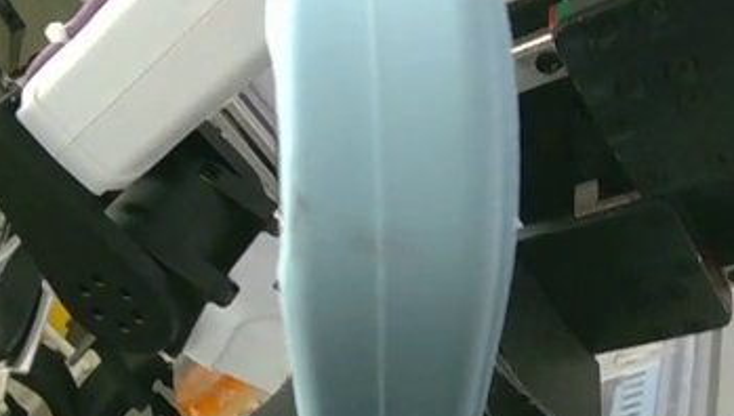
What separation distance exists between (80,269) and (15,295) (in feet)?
0.775

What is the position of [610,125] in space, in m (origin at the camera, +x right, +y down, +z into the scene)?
(0.050, -0.017, 0.183)

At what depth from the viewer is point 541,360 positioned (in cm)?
20.8

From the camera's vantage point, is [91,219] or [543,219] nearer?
[543,219]

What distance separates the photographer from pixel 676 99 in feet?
0.578

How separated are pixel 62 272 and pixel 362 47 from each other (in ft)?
1.201

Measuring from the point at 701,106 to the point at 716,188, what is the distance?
2.4 cm

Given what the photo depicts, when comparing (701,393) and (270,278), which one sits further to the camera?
(701,393)

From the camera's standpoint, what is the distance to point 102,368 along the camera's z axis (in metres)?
3.015

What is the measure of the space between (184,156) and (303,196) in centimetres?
36.6

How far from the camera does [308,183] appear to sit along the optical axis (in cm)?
6.4

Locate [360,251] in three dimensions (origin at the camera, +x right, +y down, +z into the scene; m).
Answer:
(0.000, 0.003, 0.064)

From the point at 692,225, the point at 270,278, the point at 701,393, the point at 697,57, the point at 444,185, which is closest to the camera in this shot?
the point at 444,185

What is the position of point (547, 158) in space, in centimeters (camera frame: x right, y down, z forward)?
(4.2, -1.1, 20.9)

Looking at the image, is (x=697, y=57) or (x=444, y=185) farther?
(x=697, y=57)

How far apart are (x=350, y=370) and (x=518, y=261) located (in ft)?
0.497

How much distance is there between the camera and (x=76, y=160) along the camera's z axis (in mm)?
370

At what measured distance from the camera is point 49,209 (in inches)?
14.97

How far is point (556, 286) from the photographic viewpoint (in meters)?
0.220

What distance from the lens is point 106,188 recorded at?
1.249 ft

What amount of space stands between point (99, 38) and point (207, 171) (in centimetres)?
10.5

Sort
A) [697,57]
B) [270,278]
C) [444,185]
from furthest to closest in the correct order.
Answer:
[270,278] → [697,57] → [444,185]

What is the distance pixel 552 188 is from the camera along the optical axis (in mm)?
211
